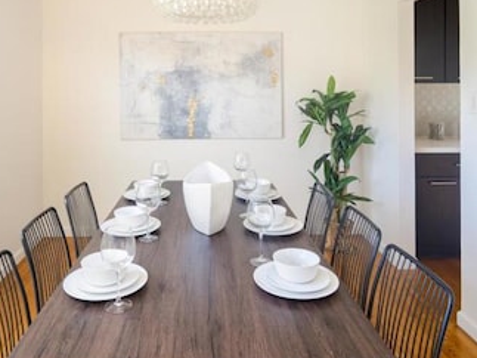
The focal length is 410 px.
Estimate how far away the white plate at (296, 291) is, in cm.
136.7
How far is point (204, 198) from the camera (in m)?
1.86
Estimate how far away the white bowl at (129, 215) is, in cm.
194.2
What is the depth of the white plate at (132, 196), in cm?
247.7
